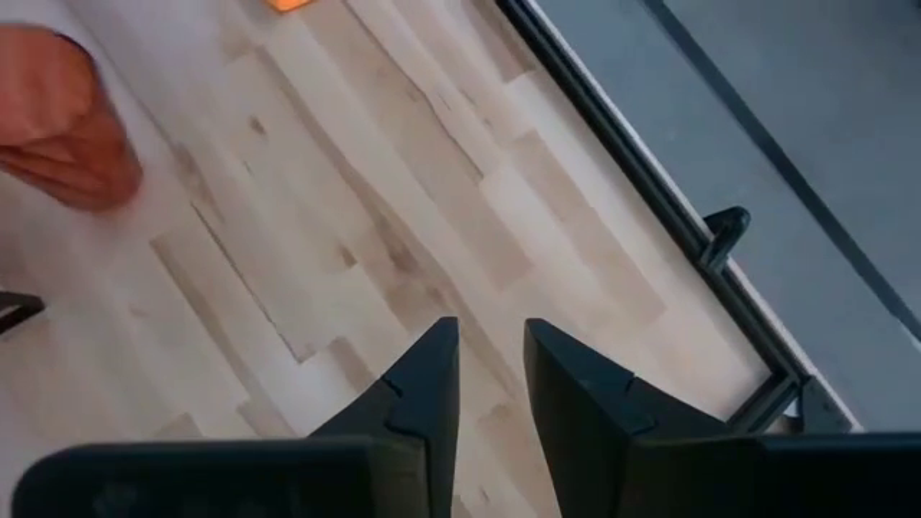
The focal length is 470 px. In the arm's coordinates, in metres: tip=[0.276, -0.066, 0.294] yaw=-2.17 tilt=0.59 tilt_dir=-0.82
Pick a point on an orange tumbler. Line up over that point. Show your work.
Orange tumbler: at (68, 156)
Spot straight below the gripper: (417, 355)
Gap right in the picture ≈ -0.235 m
Gap up in the picture ≈ 0.124 m
Picture right, in the arm's axes = (cos(yaw), sin(yaw)) = (cos(-2.17), sin(-2.17)) = (-0.564, -0.826)
Picture up, in the arm's axes = (-sin(yaw), cos(yaw)) = (0.826, -0.564)
Move = gap right * picture right + gap up * picture up = -0.235 * (-0.564, -0.826) + 0.124 * (0.826, -0.564) = (0.235, 0.124) m
Target = tip + move = (0.276, -0.066) + (0.235, 0.124) = (0.511, 0.058) m
Length of the move = sqrt(0.235^2 + 0.124^2) = 0.266 m
Already lined up (within 0.02 m)? 0.266 >= 0.02, so no
